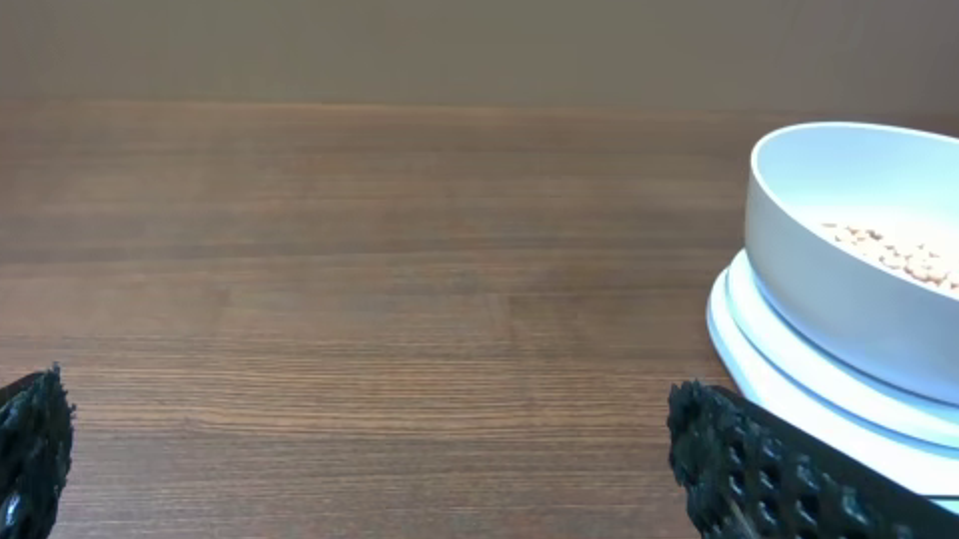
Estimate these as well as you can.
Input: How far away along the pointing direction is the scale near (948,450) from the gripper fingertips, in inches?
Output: Approximately 4.8 inches
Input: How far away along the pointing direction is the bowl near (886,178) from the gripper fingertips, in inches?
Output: Approximately 10.0 inches
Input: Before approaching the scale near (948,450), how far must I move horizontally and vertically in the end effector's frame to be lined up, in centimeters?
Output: Right 23.5 centimeters, then down 14.6 centimeters
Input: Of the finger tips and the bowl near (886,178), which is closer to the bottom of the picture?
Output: The finger tips
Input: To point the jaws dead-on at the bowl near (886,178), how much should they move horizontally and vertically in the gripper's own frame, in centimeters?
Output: Right 27.9 centimeters, then down 8.3 centimeters
